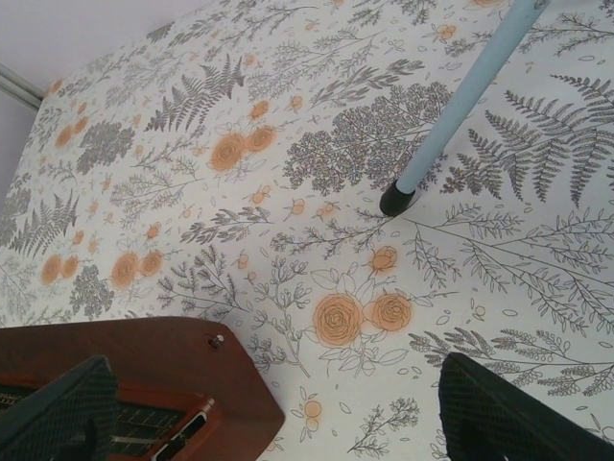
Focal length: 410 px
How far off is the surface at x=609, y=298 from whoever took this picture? 24.2 centimetres.
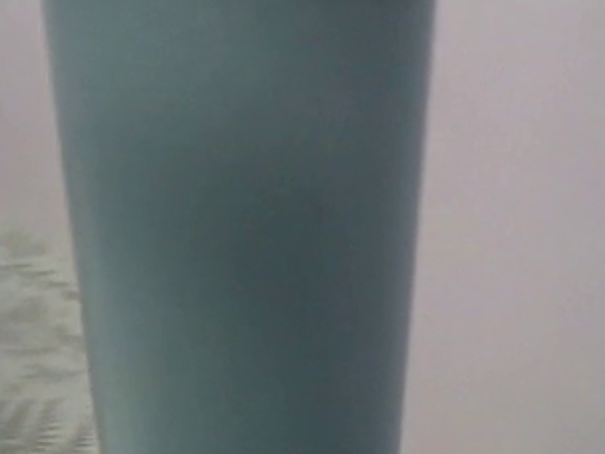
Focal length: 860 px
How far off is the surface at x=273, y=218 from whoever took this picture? 5.2 centimetres.
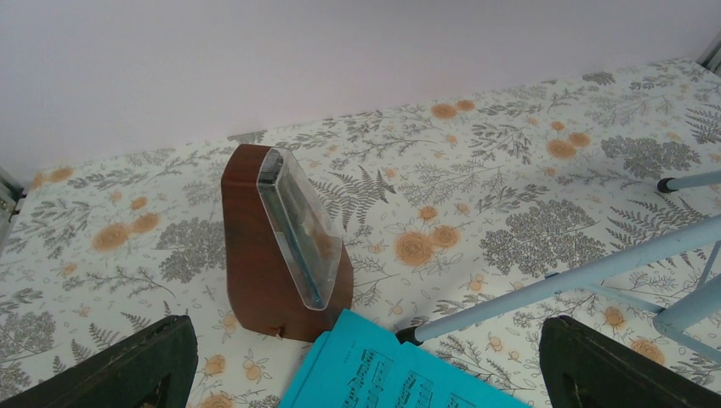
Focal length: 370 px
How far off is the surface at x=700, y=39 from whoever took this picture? 65.9 centimetres.
